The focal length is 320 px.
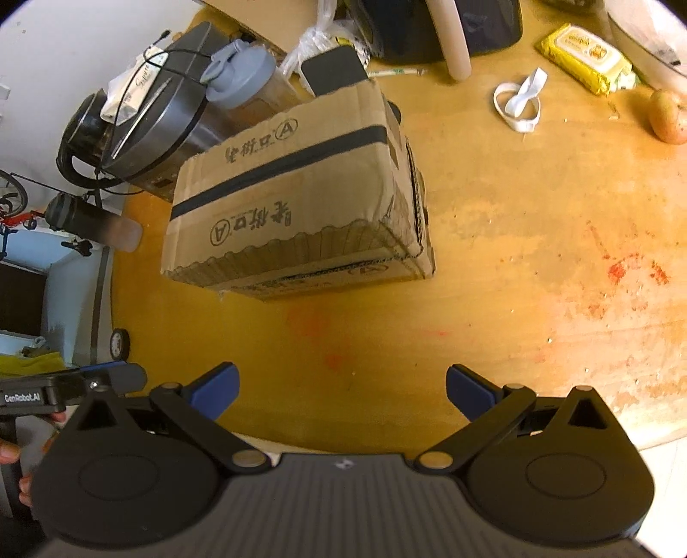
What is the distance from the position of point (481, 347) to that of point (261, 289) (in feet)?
0.781

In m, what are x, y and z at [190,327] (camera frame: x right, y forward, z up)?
(-0.243, 0.468, -0.060)

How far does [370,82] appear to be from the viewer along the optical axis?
0.211 meters

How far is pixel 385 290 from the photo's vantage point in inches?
13.56

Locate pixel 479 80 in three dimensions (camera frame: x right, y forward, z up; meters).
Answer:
(0.190, 0.340, 0.290)

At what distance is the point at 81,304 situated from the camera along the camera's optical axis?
7.873 feet

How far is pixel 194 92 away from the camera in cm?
31.3

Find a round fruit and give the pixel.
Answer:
(668, 116)

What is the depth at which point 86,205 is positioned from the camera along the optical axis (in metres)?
0.466

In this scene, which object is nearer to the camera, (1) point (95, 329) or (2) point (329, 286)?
(2) point (329, 286)

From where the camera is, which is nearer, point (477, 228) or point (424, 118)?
point (477, 228)

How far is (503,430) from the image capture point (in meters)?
0.065

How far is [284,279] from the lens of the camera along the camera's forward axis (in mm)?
306

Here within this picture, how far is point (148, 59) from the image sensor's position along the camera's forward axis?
276 millimetres

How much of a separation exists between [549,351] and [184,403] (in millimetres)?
308

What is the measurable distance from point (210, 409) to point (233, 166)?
22.1 centimetres

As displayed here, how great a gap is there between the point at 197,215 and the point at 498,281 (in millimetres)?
297

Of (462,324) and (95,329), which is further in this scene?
(95,329)

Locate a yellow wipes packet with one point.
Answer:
[584,60]
